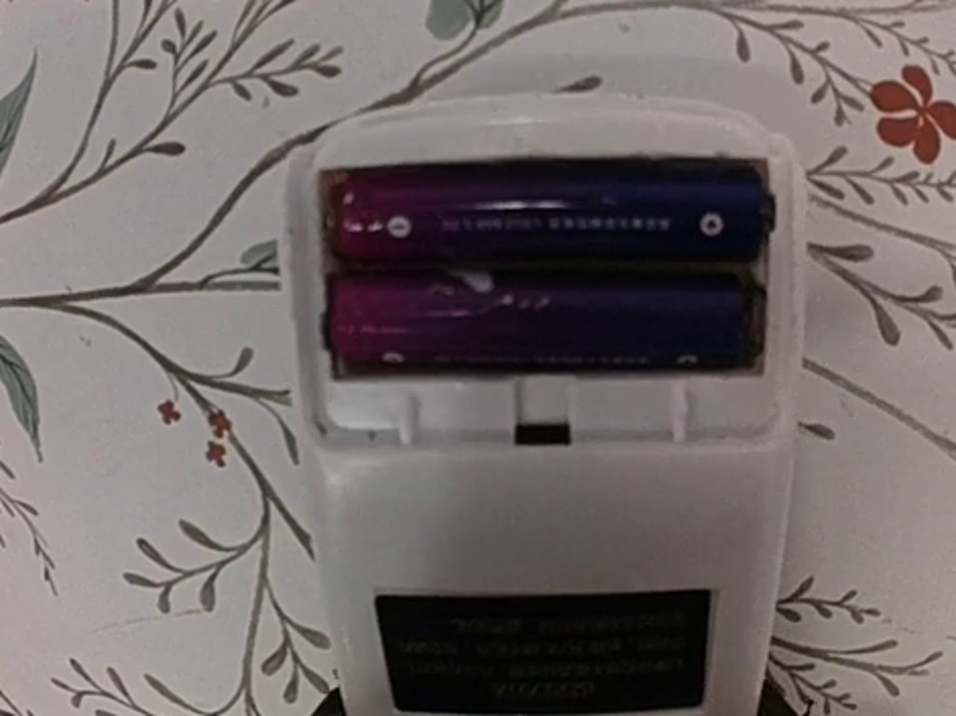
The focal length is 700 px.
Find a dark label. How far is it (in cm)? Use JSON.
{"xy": [578, 653], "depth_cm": 7.2}
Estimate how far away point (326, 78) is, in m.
0.090
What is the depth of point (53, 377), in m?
0.101
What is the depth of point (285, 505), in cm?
9.9
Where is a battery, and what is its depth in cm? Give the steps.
Location: (493, 212)
Opposite edges: (328, 214), (772, 209)
Apparent size = √((772 − 328)² + (214 − 209)²) = 444 px
Physical size ≈ 4.3 cm
Distance = focal length × physical size ÷ apparent size = 700 × 4.3 ÷ 444 = 6.8 cm
